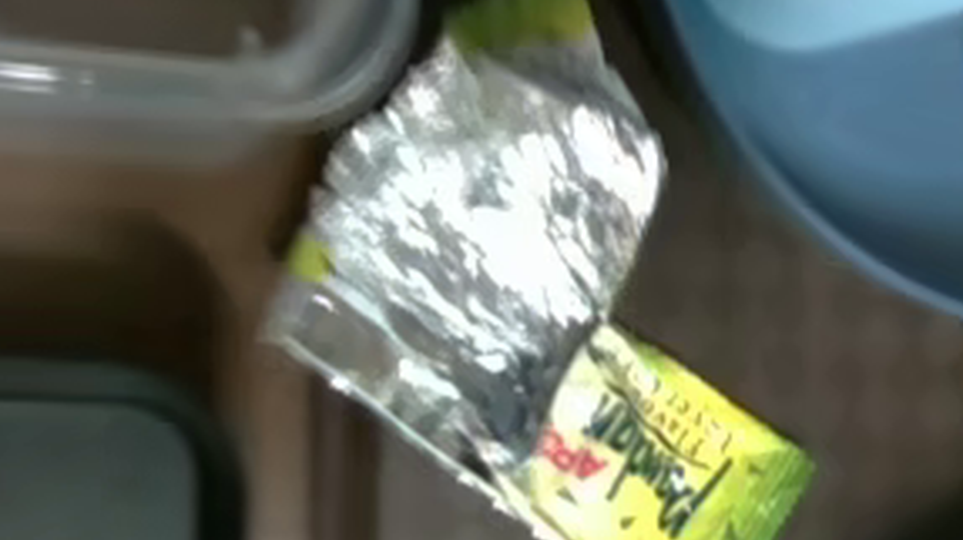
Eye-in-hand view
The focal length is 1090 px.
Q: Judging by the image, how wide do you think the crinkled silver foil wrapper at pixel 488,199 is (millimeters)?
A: 62 millimeters.
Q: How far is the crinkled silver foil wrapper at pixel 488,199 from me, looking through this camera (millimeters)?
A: 219 millimeters.
